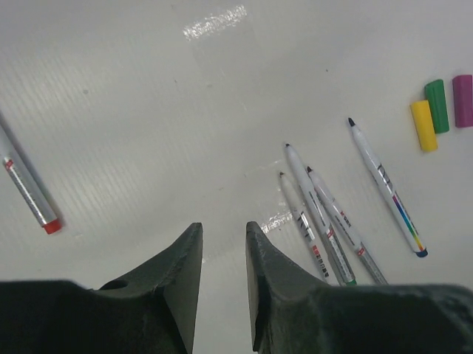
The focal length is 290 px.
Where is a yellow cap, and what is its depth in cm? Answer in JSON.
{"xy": [421, 110], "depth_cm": 22.2}
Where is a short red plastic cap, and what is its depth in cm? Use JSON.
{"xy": [53, 226], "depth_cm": 19.6}
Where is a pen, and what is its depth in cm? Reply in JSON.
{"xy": [386, 188], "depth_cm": 22.6}
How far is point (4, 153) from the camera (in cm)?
18.7
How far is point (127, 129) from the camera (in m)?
0.199
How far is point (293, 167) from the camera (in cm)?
21.7
